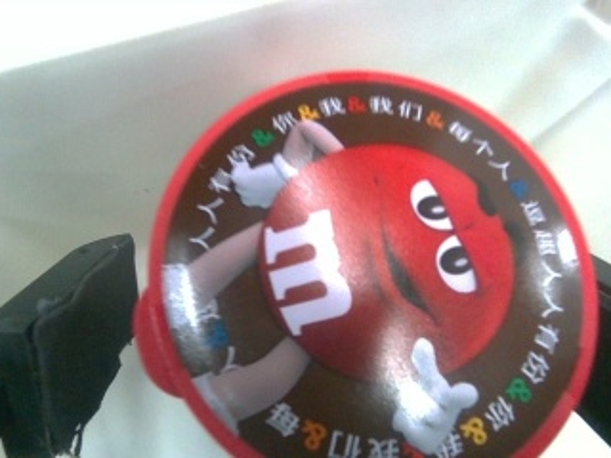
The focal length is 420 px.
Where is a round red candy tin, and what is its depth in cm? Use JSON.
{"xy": [365, 312], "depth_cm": 5.4}
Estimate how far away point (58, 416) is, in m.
0.06
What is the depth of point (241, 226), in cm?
5.8
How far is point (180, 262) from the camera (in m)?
0.06
